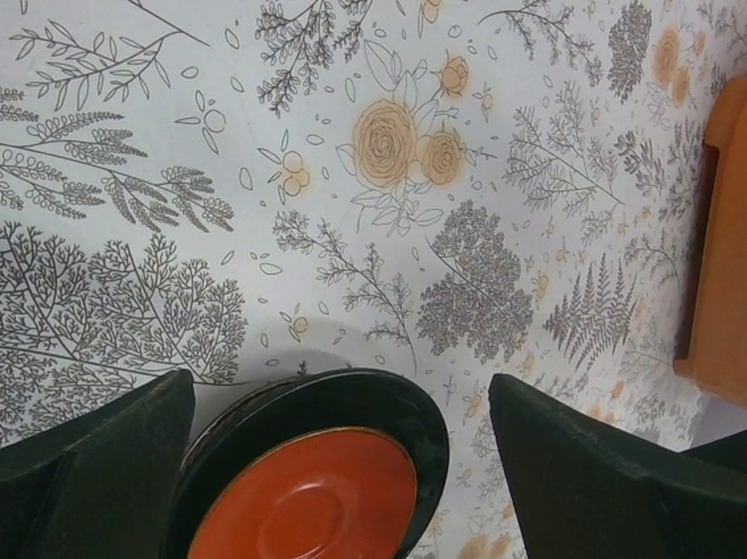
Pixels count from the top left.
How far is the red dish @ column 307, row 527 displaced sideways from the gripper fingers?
1.7cm to the left
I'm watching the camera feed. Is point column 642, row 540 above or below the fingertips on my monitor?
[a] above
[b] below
[b]
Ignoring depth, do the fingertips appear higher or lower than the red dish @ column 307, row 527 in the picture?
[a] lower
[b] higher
[b]
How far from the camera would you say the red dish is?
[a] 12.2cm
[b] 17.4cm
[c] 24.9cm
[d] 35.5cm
[c]
